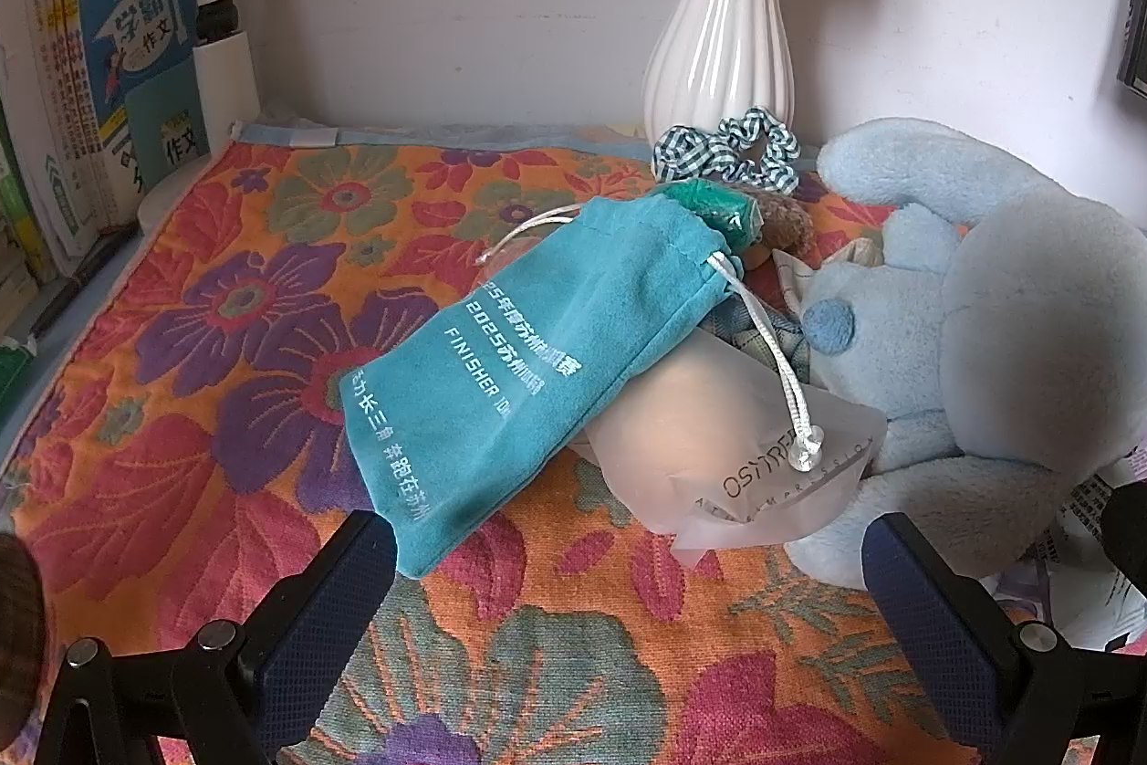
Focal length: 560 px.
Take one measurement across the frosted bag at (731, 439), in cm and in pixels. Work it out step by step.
Actual size ≈ 6.1 cm
Opposite edges: (657, 363), (819, 528)
Size in pixels = √((819 − 657)² + (528 − 363)²) = 231 px
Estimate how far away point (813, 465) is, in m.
0.127
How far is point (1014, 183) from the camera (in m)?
0.117
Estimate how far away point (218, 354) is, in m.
0.190
